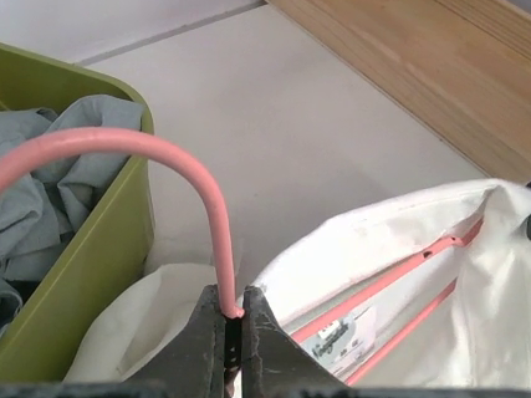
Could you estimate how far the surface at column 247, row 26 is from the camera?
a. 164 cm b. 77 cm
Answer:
b
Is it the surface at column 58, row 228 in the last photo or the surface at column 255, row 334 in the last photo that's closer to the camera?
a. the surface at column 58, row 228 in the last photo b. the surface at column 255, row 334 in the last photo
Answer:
b
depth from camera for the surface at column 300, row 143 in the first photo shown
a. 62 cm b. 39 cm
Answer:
a
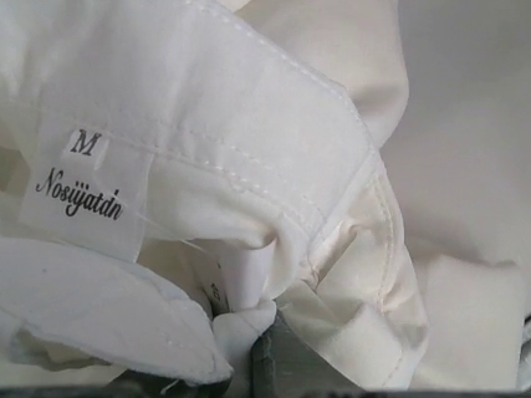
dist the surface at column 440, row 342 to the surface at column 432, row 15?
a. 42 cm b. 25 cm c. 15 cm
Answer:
b
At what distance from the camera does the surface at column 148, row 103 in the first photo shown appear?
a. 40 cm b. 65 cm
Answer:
b
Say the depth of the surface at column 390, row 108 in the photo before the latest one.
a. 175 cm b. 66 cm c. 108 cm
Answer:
b
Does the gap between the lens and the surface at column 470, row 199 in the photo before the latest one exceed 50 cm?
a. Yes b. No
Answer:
b
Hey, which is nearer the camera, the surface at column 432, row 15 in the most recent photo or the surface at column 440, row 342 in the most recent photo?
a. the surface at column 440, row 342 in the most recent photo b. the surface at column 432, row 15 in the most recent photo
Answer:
a
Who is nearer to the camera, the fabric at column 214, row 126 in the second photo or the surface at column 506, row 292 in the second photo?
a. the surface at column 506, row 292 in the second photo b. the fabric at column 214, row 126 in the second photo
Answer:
b
